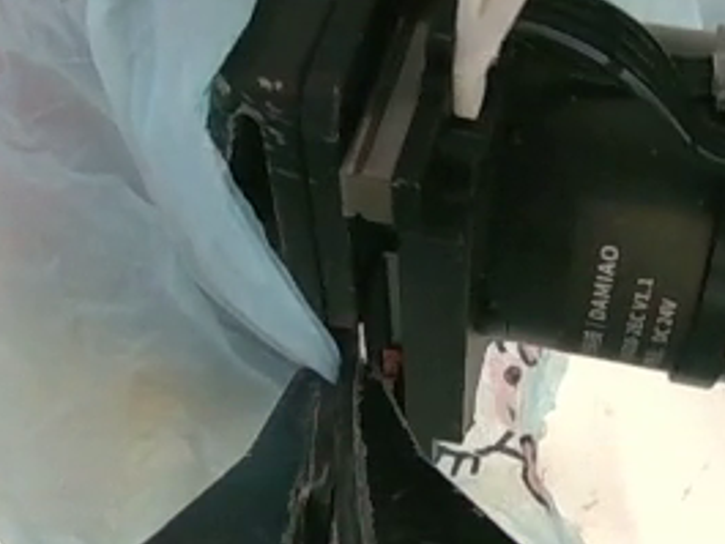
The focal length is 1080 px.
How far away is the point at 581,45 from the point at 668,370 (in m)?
0.054

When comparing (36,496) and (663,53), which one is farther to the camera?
(36,496)

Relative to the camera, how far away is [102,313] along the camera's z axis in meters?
0.317

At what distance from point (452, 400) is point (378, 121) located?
0.059 meters

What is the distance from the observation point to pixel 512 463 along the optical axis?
0.359 meters

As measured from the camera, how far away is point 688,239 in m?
0.158

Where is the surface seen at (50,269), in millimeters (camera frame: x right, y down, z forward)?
(-92, -1, 315)

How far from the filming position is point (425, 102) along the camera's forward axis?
0.146 metres

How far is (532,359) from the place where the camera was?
35.4 cm

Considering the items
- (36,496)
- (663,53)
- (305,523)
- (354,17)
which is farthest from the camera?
(36,496)

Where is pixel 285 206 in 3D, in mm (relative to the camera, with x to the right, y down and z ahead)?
(-12, -10, 162)

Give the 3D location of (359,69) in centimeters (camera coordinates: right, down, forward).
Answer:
(0.0, -2.7, 14.3)

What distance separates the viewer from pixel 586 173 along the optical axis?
161 millimetres

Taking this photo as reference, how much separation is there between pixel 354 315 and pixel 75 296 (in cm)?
16.2

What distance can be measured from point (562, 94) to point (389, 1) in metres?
0.031

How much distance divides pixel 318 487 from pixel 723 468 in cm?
32.6

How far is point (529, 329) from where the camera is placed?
176 mm

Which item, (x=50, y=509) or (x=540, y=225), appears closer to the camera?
(x=540, y=225)

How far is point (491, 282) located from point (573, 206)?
1.9 cm

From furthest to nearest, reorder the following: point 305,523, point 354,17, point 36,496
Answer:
point 36,496 > point 354,17 > point 305,523

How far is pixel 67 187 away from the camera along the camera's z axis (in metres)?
0.313

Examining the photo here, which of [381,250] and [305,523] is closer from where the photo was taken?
[305,523]

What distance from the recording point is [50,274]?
1.034 ft
